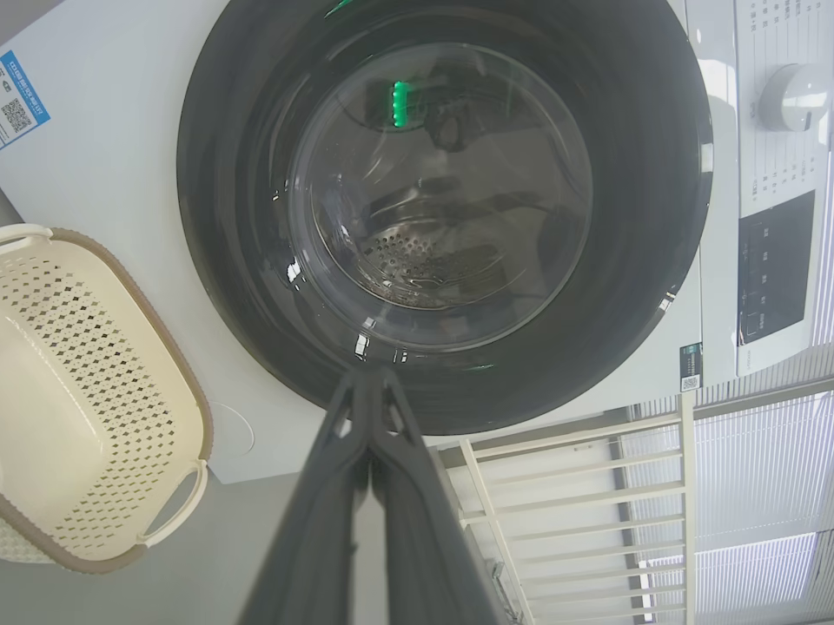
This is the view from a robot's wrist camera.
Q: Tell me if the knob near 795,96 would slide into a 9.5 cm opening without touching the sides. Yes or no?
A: Yes
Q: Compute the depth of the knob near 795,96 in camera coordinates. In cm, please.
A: 31.9 cm from the camera.
